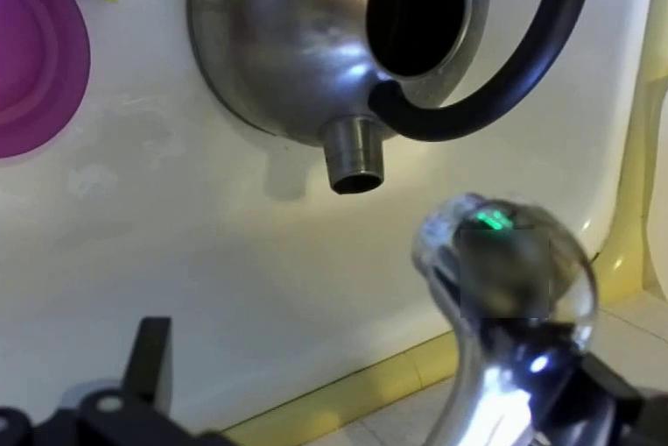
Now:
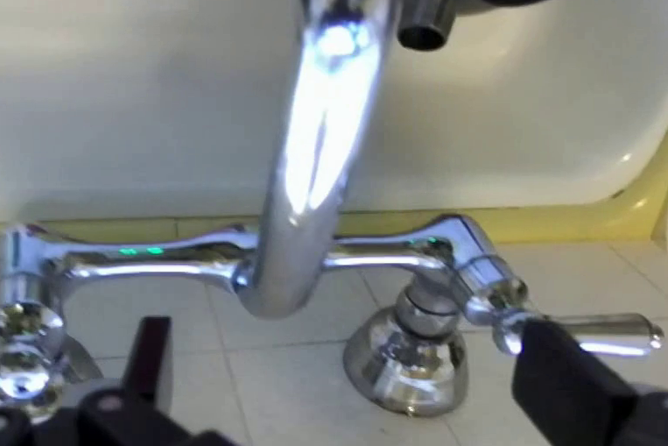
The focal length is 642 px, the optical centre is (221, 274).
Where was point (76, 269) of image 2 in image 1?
out of view
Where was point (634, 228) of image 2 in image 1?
[623, 285]
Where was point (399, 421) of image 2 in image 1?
out of view
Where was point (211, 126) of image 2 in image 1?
hidden
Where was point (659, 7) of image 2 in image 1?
[565, 77]
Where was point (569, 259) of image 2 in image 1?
hidden
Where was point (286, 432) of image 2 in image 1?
out of view
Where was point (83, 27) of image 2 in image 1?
out of view
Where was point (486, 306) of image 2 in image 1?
out of view
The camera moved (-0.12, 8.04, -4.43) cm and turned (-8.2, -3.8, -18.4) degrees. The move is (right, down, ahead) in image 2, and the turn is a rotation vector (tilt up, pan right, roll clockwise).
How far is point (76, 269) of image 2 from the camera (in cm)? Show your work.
Same point in image 1: out of view, so can't triangulate
Depth ≈ 26.7 cm
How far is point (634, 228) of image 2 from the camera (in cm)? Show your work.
Same point in image 1: (623, 285)
Lens distortion: small
Corrected for the turn = (623, 285) rotated by (8.2, 3.8, 18.4) degrees = (671, 331)
Shift in y = 331 - 228 = 103 px
Pixels from centre = 331 - 274 = 57 px
Depth = (focal length × move down - pixels from centre × move ahead) / shift = (642 × 8.04 - 57 × (-4.43)) / 103 = (5161.68 - (-252.51)) / 103 = 5414.19 / 103 = 52.6 cm
